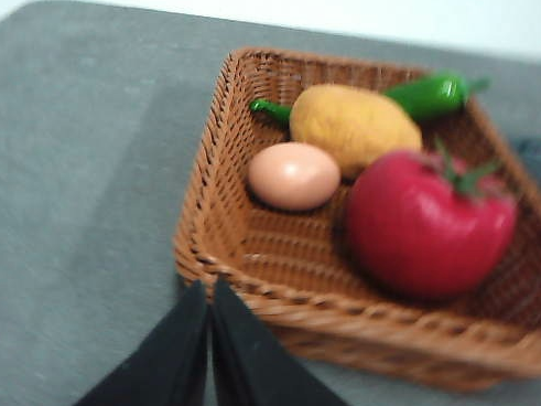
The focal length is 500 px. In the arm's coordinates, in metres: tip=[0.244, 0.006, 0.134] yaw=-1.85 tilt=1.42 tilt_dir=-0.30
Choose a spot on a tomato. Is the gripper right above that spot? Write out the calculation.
Tomato: pixel (428, 223)
Where the gripper would land: below the picture
Offset right in the picture ≈ 0.108 m
Offset up in the picture ≈ 0.103 m
Picture right, in the arm's axes = (cos(yaw), sin(yaw)) = (cos(-1.85), sin(-1.85)) = (-0.276, -0.961)
Picture up, in the arm's axes = (-sin(yaw), cos(yaw)) = (0.961, -0.276)
Move = offset right * picture right + offset up * picture up = 0.108 * (-0.276, -0.961) + 0.103 * (0.961, -0.276) = (0.069, -0.132) m
Target = tip + move = (0.244, 0.006) + (0.069, -0.132) = (0.313, -0.126) m
Distance to move = sqrt(0.069^2 + (-0.132)^2) = 0.149 m
Lined up (within 0.02 m)? 0.149 >= 0.02, so no
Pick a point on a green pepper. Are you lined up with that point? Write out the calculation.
Green pepper: pixel (433, 94)
Where the gripper would land: below the picture
Offset right in the picture ≈ 0.170 m
Offset up in the picture ≈ 0.262 m
Picture right, in the arm's axes = (cos(yaw), sin(yaw)) = (cos(-1.85), sin(-1.85)) = (-0.276, -0.961)
Picture up, in the arm's axes = (-sin(yaw), cos(yaw)) = (0.961, -0.276)
Move = offset right * picture right + offset up * picture up = 0.170 * (-0.276, -0.961) + 0.262 * (0.961, -0.276) = (0.205, -0.236) m
Target = tip + move = (0.244, 0.006) + (0.205, -0.236) = (0.449, -0.230) m
Distance to move = sqrt(0.205^2 + (-0.236)^2) = 0.313 m
Lined up (within 0.02 m)? 0.313 >= 0.02, so no
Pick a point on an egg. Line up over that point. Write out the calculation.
Egg: pixel (294, 177)
Where the gripper would land: below the picture
Offset right in the picture ≈ 0.058 m
Offset up in the picture ≈ 0.171 m
Picture right, in the arm's axes = (cos(yaw), sin(yaw)) = (cos(-1.85), sin(-1.85)) = (-0.276, -0.961)
Picture up, in the arm's axes = (-sin(yaw), cos(yaw)) = (0.961, -0.276)
Move = offset right * picture right + offset up * picture up = 0.058 * (-0.276, -0.961) + 0.171 * (0.961, -0.276) = (0.148, -0.103) m
Target = tip + move = (0.244, 0.006) + (0.148, -0.103) = (0.392, -0.097) m
Distance to move = sqrt(0.148^2 + (-0.103)^2) = 0.180 m
Already lined up (within 0.02 m)? 0.180 >= 0.02, so no
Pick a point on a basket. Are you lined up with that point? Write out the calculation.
Basket: pixel (224, 239)
Where the gripper would land: below the picture
Offset right in the picture ≈ 0.016 m
Offset up in the picture ≈ 0.123 m
Picture right, in the arm's axes = (cos(yaw), sin(yaw)) = (cos(-1.85), sin(-1.85)) = (-0.276, -0.961)
Picture up, in the arm's axes = (-sin(yaw), cos(yaw)) = (0.961, -0.276)
Move = offset right * picture right + offset up * picture up = 0.016 * (-0.276, -0.961) + 0.123 * (0.961, -0.276) = (0.114, -0.049) m
Target = tip + move = (0.244, 0.006) + (0.114, -0.049) = (0.358, -0.043) m
Distance to move = sqrt(0.114^2 + (-0.049)^2) = 0.124 m
Lined up (within 0.02 m)? 0.124 >= 0.02, so no
